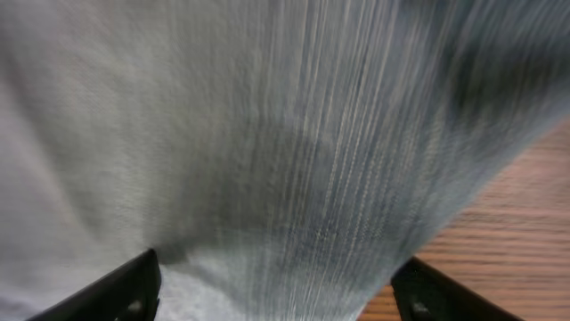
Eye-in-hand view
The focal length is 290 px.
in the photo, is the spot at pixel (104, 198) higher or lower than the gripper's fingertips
higher
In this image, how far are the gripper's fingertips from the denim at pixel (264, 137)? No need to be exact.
0.04 metres
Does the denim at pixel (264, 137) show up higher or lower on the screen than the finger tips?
higher
